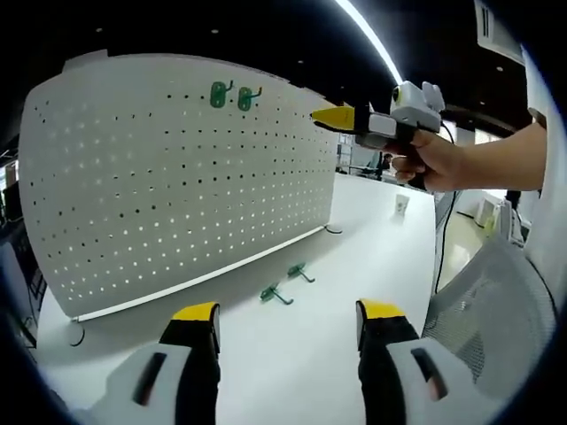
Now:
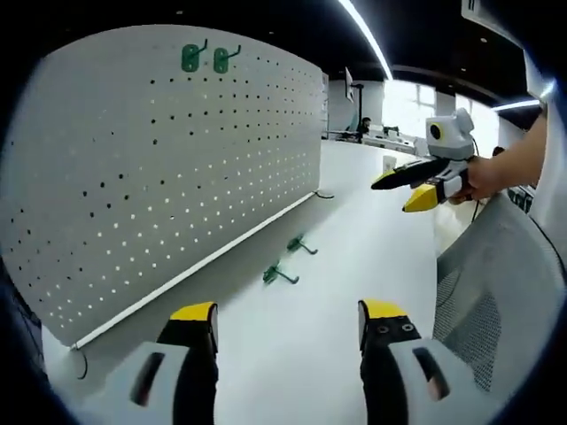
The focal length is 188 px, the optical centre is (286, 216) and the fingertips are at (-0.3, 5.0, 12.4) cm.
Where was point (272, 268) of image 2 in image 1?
[271, 289]
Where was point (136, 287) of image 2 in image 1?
[148, 283]
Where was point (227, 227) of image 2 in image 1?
[237, 248]
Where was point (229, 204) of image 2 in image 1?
[241, 228]
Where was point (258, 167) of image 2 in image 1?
[271, 199]
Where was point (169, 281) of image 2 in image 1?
[177, 285]
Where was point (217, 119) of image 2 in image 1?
[238, 152]
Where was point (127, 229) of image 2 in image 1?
[149, 233]
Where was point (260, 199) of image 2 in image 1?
[271, 227]
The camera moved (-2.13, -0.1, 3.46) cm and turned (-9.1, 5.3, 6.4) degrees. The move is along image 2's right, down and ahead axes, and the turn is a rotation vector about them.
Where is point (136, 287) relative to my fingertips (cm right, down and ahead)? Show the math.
Match in image 1: (148, 283)
Lens distortion: too large to triangulate
Depth ≈ 18.7 cm
Right of the camera ≈ -21.1 cm
Down from the camera ≈ 9.9 cm
From the fingertips = (right, down, depth) − fingertips = (-21.1, 9.9, 18.7) − (-0.3, 5.0, 12.4) = (-20.8, 4.9, 6.3) cm
Between the fingers? no
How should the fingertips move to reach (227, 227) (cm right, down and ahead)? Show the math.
Match in image 1: (237, 248)
Lens distortion: small
Corrected for the turn = (237, 248) rotated by (9.1, -5.3, -6.4) degrees = (221, 225)
Disparity in x = 221 − 227 = -6 px, too small to triangulate
Depth ≈ 31.1 cm
Right of the camera ≈ -10.2 cm
Down from the camera ≈ 1.8 cm
From the fingertips = (right, down, depth) − fingertips = (-10.2, 1.8, 31.1) − (-0.3, 5.0, 12.4) = (-9.9, -3.2, 18.7) cm
Between the fingers? no
